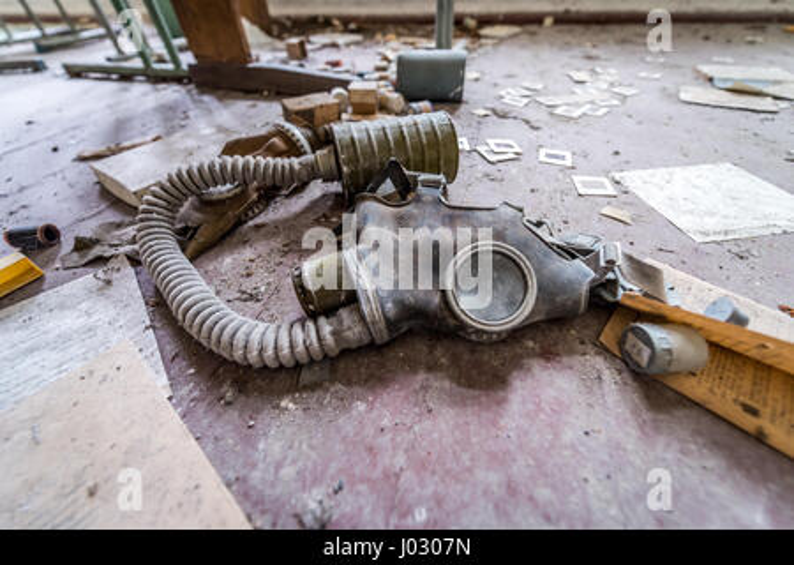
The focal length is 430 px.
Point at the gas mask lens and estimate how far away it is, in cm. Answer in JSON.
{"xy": [491, 286], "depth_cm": 35.5}
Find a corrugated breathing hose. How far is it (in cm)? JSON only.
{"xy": [200, 293], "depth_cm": 38.7}
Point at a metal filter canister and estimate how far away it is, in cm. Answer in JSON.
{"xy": [396, 143], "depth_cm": 47.3}
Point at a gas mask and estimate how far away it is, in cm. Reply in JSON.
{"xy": [385, 251], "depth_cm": 35.7}
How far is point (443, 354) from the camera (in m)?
0.369
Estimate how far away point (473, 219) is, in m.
0.368
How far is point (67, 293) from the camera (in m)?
0.439
